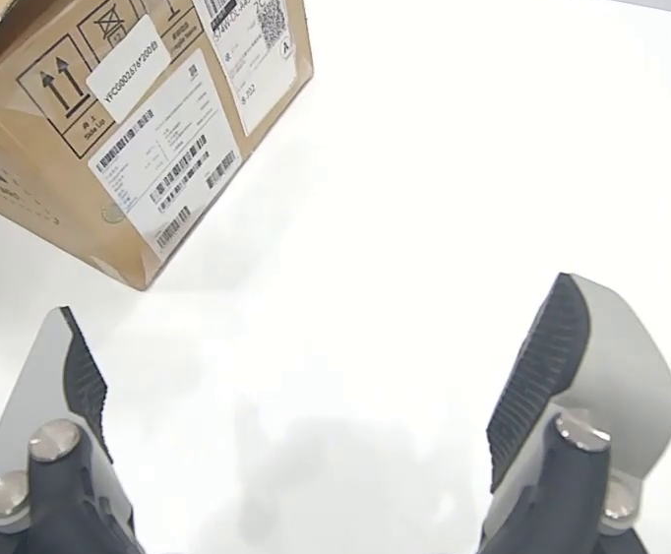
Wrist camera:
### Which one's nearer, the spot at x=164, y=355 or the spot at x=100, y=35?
The spot at x=100, y=35.

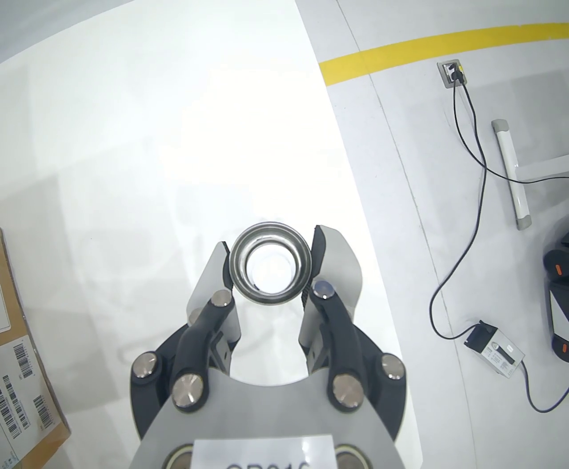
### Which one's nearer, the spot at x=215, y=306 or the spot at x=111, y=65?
The spot at x=215, y=306.

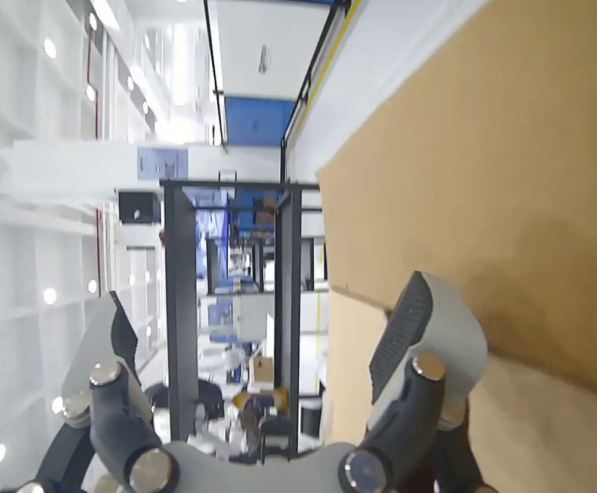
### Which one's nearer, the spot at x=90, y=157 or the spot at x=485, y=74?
The spot at x=485, y=74.

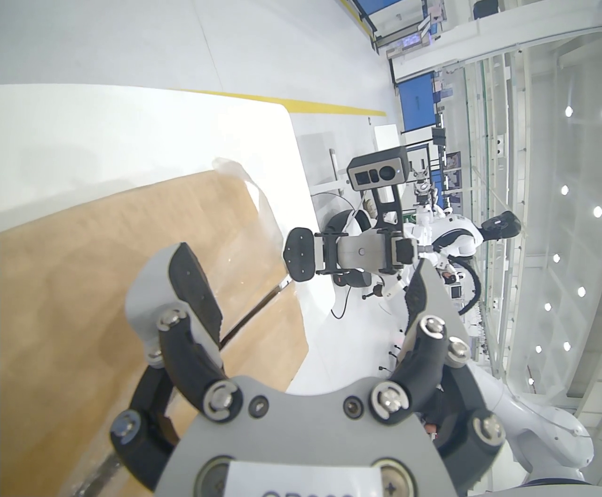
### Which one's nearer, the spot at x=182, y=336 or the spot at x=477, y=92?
The spot at x=182, y=336.

